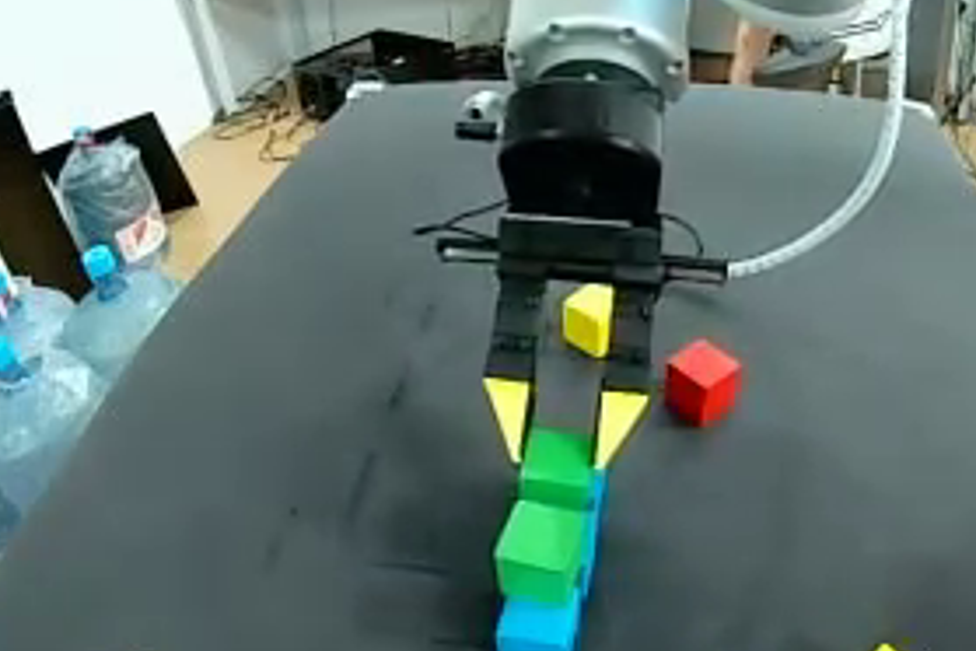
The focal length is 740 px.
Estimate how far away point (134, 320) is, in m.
1.288
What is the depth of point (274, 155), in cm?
255.0
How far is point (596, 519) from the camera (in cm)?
36.1
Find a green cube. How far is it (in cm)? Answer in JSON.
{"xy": [543, 540], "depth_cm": 29.2}
